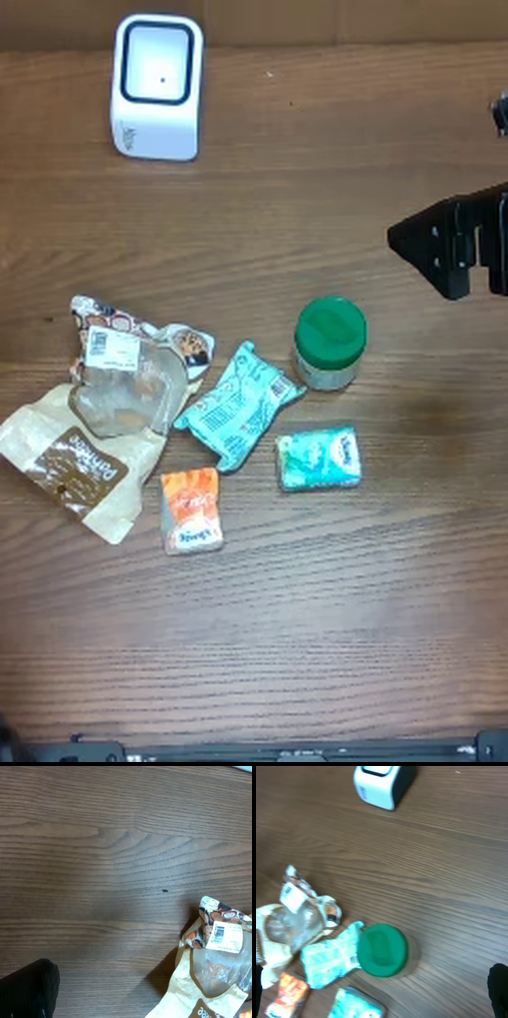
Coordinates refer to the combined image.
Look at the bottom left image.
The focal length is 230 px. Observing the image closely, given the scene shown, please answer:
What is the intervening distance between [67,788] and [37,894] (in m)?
0.141

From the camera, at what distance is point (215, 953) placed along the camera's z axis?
0.295m

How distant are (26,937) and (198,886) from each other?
0.790ft

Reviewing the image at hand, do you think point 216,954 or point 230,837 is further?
point 230,837

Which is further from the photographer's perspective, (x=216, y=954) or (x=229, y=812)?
(x=229, y=812)

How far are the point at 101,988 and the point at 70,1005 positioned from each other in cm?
4.5

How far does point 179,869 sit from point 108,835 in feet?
0.353

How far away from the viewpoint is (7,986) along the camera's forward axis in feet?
0.251

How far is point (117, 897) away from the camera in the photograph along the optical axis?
0.318m

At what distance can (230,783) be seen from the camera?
31.6 cm

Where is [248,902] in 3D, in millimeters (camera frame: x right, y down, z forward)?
(190, 17, 327)

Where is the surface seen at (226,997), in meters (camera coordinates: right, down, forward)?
(0.137, 0.146, 0.293)

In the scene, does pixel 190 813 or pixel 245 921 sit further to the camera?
pixel 190 813

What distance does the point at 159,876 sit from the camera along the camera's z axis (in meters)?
0.318

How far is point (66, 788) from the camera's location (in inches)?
12.11

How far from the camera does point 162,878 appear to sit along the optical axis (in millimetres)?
319

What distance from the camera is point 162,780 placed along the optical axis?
12.27 inches
